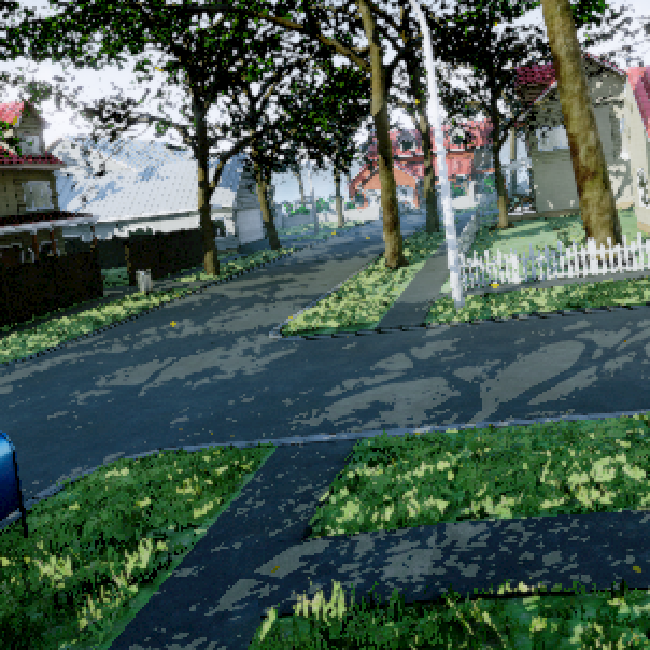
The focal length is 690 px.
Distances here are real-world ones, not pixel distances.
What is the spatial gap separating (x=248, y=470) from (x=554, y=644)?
543cm

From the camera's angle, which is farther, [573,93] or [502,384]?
[573,93]

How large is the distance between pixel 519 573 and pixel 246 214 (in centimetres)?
4411

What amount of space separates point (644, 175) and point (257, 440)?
825 inches

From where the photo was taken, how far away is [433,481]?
28.2 ft

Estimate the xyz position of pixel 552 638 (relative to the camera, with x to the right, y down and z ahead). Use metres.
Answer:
(1.74, 2.30, 5.45)

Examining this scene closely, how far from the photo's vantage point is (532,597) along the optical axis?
5.98 m

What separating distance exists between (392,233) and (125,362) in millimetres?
12908

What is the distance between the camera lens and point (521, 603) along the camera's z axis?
593cm

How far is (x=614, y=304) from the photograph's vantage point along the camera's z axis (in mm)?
15883

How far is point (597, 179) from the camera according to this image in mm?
19989

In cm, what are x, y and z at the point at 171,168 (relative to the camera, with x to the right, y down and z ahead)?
(-1048, -1115, 4923)

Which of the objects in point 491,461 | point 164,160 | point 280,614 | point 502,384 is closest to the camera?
point 280,614

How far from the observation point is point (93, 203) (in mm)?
49278

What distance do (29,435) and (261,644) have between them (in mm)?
8755

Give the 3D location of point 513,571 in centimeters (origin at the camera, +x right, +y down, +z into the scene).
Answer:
(170, 212, 635)

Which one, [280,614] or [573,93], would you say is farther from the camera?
[573,93]

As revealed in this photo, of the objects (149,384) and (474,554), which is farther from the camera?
(149,384)

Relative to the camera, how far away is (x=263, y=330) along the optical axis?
64.7ft

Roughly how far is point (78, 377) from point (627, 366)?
1233cm

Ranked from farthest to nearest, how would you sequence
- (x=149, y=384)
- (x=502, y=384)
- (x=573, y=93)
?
(x=573, y=93) → (x=149, y=384) → (x=502, y=384)

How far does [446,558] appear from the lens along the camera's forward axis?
22.2 feet

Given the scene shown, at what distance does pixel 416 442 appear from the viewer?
32.1 feet
